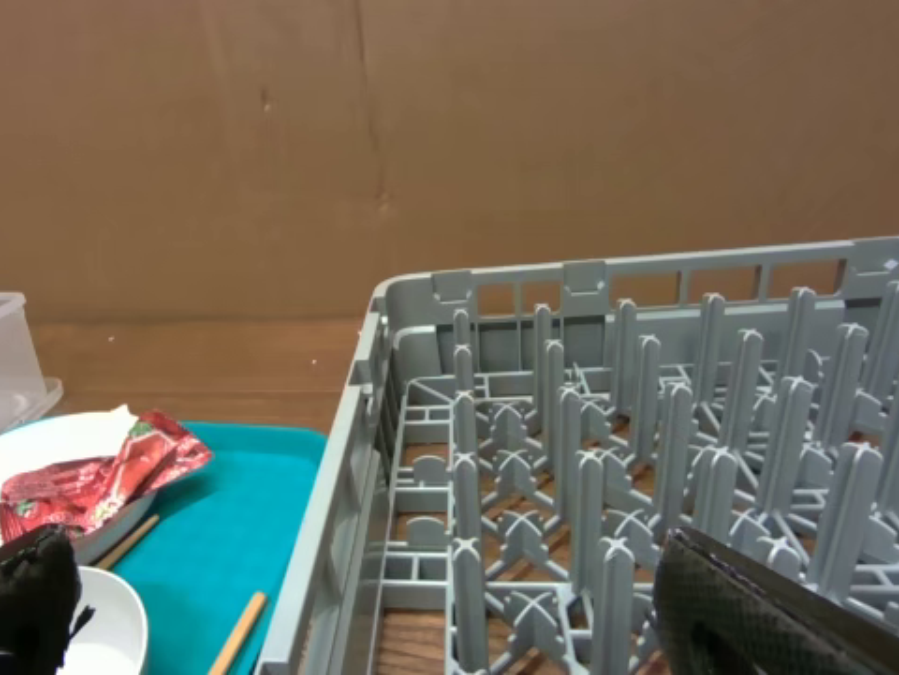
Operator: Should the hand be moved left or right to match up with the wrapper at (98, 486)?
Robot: Left, I think.
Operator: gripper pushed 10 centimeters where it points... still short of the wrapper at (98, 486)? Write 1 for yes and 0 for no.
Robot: 1
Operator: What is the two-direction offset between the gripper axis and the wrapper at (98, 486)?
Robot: The gripper should go 16.1 centimeters to the left and 16.3 centimeters down.
